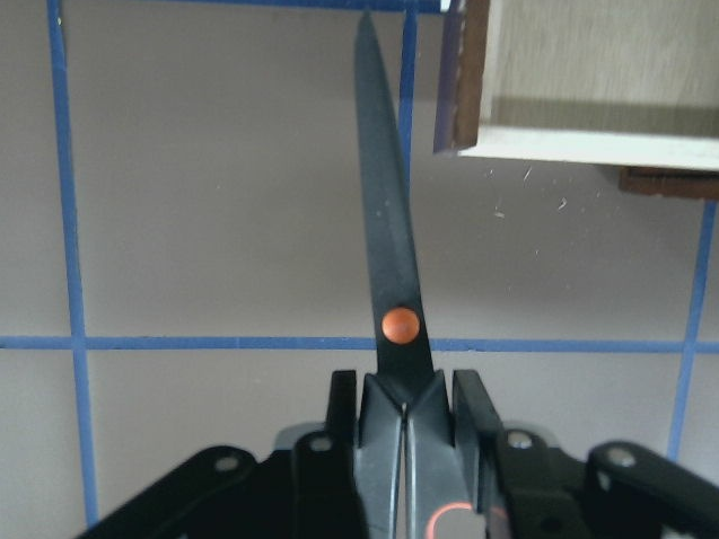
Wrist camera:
sensor-to-point at (103, 230) distance:
38 centimetres
the point at (6, 291) camera distance:
39 centimetres
d(the point at (610, 81), the point at (103, 230)):
34 centimetres
lens-to-point at (619, 129) distance:
26 centimetres
distance from camera to the point at (479, 495):
12 centimetres
Distance (the point at (6, 291), the point at (147, 186)):
13 centimetres
larger camera distance the point at (297, 432) or the point at (147, 186):
The point at (147, 186)
viewer distance to the point at (610, 81):
25 centimetres
